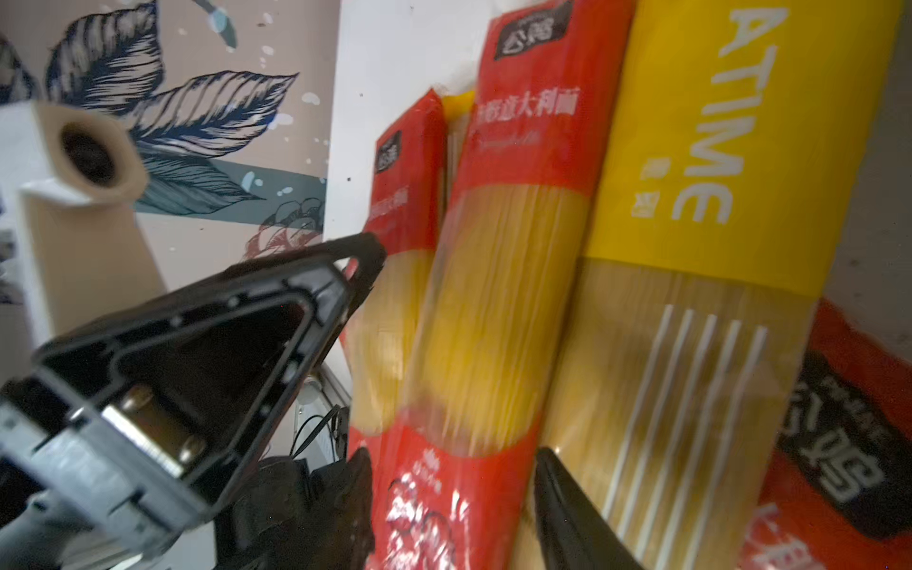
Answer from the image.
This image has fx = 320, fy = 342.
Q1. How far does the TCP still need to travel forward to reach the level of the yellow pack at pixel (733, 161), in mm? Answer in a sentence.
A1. The forward offset of the yellow pack at pixel (733, 161) from the gripper's fingertips along the tool axis is 42 millimetres.

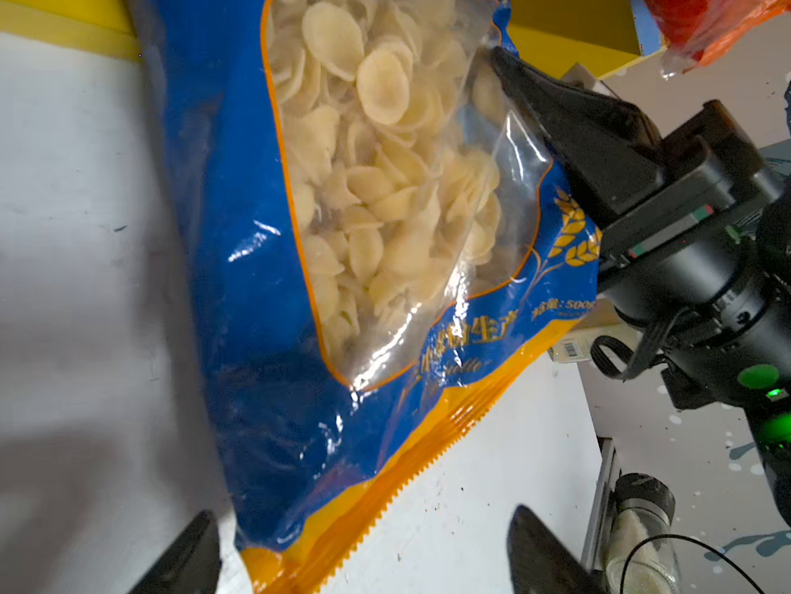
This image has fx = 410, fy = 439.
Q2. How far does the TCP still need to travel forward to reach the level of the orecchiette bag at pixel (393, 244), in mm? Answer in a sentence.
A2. The forward offset of the orecchiette bag at pixel (393, 244) from the gripper's fingertips along the tool axis is 55 millimetres.

